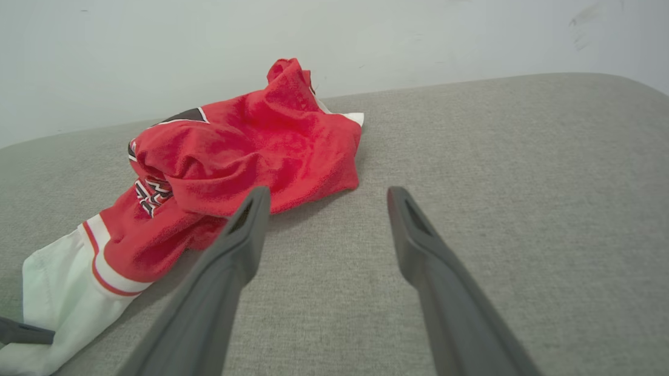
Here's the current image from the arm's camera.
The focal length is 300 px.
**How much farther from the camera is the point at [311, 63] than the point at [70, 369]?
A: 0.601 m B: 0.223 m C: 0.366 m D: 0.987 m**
C

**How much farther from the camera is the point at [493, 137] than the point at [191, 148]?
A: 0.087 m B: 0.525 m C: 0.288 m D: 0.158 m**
A

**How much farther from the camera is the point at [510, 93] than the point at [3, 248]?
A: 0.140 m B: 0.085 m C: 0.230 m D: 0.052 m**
B

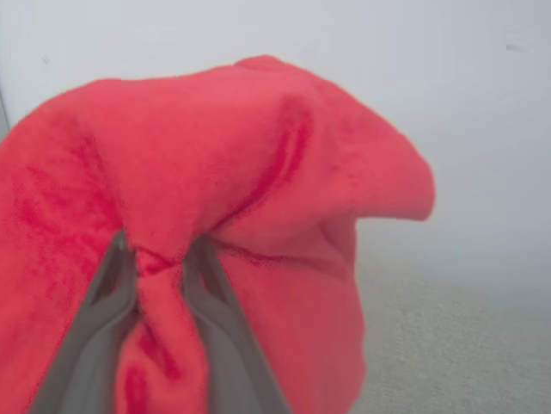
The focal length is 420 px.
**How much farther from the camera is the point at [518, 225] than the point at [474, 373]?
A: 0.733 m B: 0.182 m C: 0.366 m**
B

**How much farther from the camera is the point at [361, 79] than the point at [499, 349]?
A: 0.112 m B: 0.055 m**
A

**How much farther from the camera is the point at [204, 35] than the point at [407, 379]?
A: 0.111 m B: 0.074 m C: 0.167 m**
C

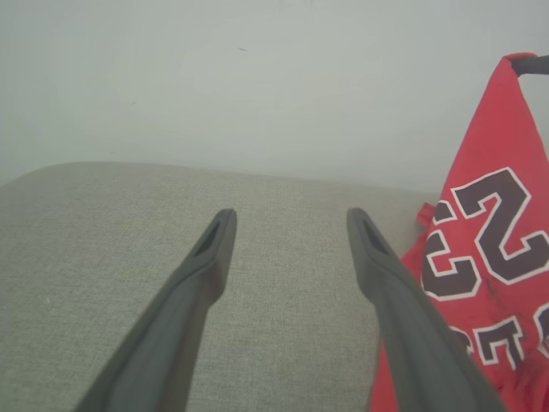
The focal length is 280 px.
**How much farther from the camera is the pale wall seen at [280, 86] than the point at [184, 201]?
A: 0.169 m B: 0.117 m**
A

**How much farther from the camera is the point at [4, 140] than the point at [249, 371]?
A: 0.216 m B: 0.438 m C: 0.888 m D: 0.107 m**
B

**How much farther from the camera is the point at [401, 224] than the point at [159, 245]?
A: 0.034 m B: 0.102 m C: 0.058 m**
C

